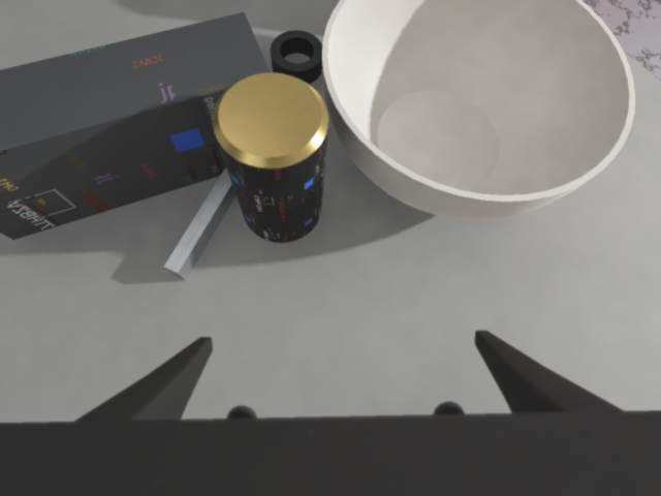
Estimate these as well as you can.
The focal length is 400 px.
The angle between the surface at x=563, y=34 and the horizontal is 81°.
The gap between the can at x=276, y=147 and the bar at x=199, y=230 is 0.8 cm.
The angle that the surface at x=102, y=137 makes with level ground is 90°.
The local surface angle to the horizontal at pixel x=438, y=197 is 87°.
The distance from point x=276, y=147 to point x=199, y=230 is 12.0 cm.
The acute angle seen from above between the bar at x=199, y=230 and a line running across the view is 66°.
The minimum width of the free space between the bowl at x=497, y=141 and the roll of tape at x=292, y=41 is 4.3 cm.
